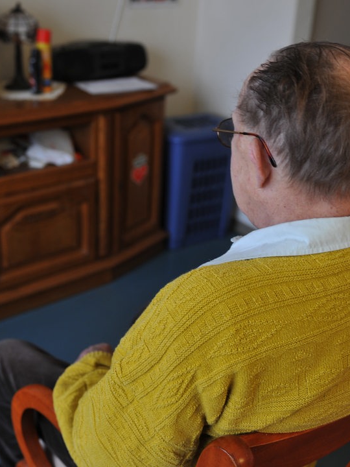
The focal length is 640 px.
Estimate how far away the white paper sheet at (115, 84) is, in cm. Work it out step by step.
Opposite edges: (80, 89), (152, 82)
Physical size ≈ 32.5 cm
Size in pixels = √((152 − 80)² + (89 − 82)²) = 72 px
Distance = focal length × physical size / size in pixels = 640 × 32.5 / 72 = 288.9 cm
